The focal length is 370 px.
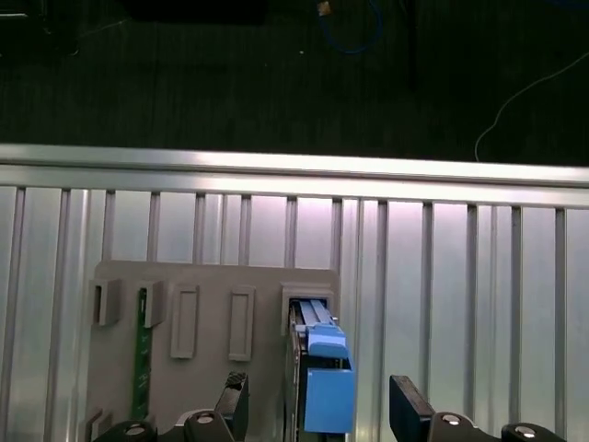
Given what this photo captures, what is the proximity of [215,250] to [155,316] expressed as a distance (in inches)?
2.80

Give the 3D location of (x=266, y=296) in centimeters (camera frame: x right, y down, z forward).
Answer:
(-2.3, 5.9, 30.1)

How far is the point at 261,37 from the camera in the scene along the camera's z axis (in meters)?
1.181

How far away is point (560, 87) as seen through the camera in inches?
45.91

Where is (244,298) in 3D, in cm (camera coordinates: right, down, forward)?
(-4.1, 5.9, 29.4)

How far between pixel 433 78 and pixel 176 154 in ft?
3.577

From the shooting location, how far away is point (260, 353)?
298 millimetres

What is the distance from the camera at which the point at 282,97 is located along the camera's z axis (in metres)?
1.169

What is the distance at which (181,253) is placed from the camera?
1.021 feet

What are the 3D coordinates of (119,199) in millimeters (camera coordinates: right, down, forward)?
(-152, -23, 313)

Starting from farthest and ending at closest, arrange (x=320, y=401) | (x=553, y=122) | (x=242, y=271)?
(x=553, y=122) → (x=242, y=271) → (x=320, y=401)

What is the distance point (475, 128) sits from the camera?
3.793ft

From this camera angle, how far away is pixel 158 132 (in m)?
1.170

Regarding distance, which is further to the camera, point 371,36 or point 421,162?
point 371,36

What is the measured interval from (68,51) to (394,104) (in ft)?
3.545

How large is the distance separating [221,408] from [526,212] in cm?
31.7

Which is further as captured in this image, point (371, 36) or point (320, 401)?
point (371, 36)

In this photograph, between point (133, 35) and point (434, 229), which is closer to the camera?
point (434, 229)

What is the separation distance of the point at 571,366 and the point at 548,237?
11.3 cm

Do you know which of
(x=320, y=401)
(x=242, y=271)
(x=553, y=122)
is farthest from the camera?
(x=553, y=122)

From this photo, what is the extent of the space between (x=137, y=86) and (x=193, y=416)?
4.225 ft

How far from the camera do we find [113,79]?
1.181 metres

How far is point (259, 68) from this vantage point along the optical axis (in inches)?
46.28
